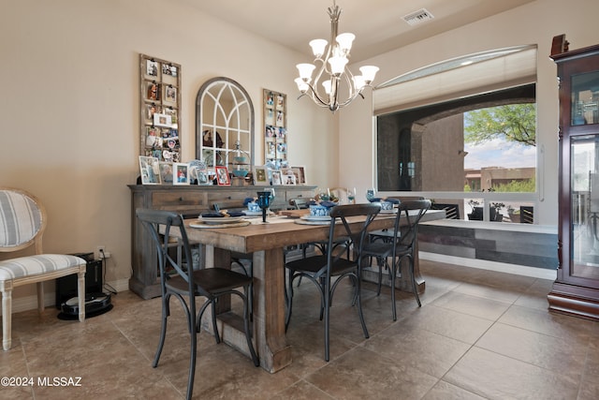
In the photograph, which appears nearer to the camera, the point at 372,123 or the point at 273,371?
the point at 273,371

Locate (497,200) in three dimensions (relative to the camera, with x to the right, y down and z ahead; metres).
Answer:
(2.43, 0.01, 3.91)

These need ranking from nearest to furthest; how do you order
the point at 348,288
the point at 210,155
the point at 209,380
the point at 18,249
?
the point at 209,380, the point at 18,249, the point at 348,288, the point at 210,155

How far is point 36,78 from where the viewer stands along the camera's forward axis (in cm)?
264

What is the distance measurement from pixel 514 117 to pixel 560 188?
1583 millimetres

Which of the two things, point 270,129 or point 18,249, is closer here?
point 18,249

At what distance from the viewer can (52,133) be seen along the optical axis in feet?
8.91

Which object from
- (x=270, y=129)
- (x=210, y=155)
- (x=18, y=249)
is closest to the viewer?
(x=18, y=249)

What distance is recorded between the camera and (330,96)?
2879 millimetres

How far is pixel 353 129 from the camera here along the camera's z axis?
17.1ft

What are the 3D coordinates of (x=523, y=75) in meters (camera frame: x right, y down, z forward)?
(2.58, -1.43, 3.65)

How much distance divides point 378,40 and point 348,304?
3586 millimetres

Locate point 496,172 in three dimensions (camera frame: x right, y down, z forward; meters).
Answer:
(2.46, -0.34, 3.97)

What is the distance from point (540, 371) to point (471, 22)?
3916 mm

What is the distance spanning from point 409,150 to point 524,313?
9.44 feet

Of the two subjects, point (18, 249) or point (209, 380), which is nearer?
point (209, 380)

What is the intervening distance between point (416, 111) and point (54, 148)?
14.6 ft

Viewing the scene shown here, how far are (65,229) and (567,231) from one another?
167 inches

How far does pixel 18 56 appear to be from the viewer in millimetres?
2559

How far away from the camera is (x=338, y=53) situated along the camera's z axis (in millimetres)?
2811

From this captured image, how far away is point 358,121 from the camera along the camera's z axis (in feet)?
16.8

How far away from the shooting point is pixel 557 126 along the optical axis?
3.37m

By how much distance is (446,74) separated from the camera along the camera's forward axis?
429 cm
